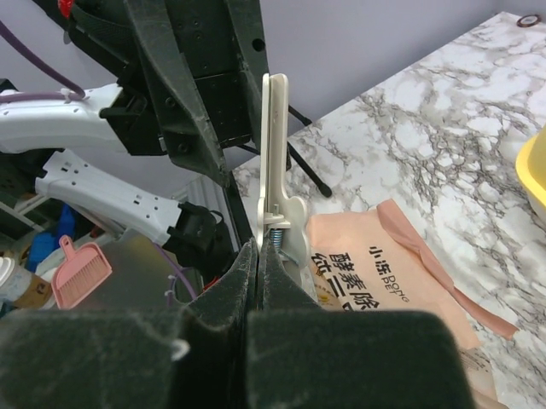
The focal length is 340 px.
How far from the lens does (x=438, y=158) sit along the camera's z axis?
571mm

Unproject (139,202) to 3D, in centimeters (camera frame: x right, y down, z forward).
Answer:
(-20.6, -0.6, 50.6)

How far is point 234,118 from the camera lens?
0.235 metres

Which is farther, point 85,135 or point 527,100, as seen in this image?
point 527,100

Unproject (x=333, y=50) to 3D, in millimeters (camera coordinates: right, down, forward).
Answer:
(127, -337, 720)

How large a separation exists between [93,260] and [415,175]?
73.4 cm

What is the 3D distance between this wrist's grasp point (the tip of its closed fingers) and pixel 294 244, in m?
0.025

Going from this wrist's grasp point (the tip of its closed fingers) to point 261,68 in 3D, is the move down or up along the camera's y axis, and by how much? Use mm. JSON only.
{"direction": "up", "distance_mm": 102}

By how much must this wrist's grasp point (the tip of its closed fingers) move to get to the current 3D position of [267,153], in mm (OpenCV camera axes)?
(2, -44, 8)

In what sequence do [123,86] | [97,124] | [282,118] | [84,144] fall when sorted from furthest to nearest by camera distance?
[84,144] → [97,124] → [123,86] → [282,118]

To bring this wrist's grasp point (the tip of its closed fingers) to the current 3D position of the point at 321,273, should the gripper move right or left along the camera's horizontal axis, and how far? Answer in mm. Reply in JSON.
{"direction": "right", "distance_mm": 54}

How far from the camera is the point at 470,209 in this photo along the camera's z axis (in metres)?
0.493

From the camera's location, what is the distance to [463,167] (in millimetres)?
540

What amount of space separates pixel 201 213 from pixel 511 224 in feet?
1.490

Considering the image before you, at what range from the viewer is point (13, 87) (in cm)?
41.5

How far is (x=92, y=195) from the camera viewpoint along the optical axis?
475 mm

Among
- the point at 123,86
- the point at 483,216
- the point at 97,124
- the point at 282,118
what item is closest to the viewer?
the point at 282,118

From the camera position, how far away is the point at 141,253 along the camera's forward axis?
0.762 metres

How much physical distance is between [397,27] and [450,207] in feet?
1.471

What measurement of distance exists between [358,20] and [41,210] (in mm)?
2444

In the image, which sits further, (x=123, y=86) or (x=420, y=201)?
(x=420, y=201)

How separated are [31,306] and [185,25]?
2.670 feet

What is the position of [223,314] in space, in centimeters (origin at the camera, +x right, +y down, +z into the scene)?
(-1.1, 2.4, 7.4)

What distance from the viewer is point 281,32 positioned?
0.668 metres

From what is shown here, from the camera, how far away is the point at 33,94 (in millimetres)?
382

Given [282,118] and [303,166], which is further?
[303,166]

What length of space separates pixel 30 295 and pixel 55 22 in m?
0.569
